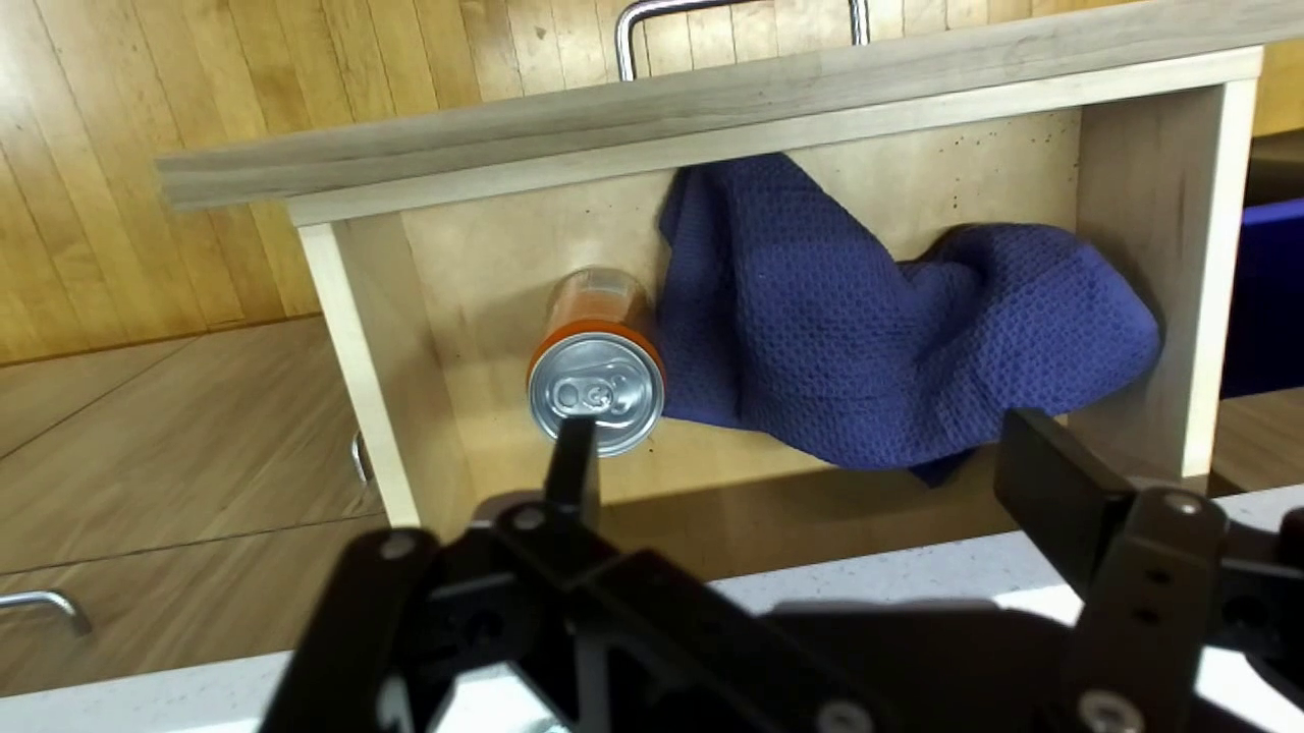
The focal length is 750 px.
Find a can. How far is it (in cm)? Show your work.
Position in the image: (595, 364)
Endpoints: (530, 362), (660, 362)
Apparent size = 660 − 530 = 130 px
Physical size ≈ 5.2 cm
Depth = focal length × physical size ÷ apparent size = 750 × 5.2 ÷ 130 = 30.0 cm
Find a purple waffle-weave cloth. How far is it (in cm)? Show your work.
Position in the image: (862, 354)
Endpoints: (667, 272), (1114, 391)
Apparent size = √((1114 − 667)² + (391 − 272)²) = 463 px
Physical size ≈ 21.0 cm
Depth = focal length × physical size ÷ apparent size = 750 × 21.0 ÷ 463 = 34.0 cm
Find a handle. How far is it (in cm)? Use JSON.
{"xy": [38, 597], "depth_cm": 38.9}
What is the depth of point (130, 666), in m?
0.365
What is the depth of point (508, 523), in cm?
11.4
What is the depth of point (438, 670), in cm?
11.1
